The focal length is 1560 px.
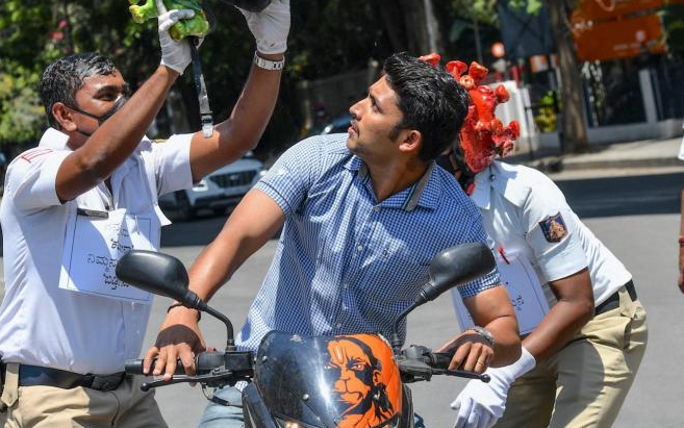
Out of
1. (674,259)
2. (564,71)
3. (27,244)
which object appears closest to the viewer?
(27,244)

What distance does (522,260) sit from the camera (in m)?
5.04

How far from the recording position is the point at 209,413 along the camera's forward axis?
4.12 m

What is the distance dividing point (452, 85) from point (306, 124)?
153ft

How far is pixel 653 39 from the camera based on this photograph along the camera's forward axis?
3327 cm

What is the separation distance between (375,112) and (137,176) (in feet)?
2.92

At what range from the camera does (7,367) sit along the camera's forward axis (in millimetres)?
4572

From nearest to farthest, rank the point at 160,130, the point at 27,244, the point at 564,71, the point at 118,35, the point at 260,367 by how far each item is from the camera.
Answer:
the point at 260,367 < the point at 27,244 < the point at 564,71 < the point at 118,35 < the point at 160,130

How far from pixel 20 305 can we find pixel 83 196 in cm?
36

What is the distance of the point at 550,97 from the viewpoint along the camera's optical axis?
1498 inches

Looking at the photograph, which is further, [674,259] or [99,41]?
[99,41]

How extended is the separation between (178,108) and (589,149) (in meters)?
17.8

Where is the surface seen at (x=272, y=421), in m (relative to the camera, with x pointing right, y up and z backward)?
(-0.15, -0.46, -3.44)

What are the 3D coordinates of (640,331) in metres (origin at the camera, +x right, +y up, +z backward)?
(1.01, -0.40, -5.26)

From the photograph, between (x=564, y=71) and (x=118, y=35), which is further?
(x=118, y=35)

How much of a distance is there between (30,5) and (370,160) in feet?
110

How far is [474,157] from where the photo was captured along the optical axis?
16.5ft

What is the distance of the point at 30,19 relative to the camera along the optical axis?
3620 centimetres

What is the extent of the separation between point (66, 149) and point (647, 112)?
30.9 metres

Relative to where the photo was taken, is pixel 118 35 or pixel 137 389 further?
pixel 118 35

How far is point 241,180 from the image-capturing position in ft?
96.0

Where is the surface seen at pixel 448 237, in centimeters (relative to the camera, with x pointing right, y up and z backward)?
(28, -6, -415)

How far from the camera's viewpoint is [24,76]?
165 ft
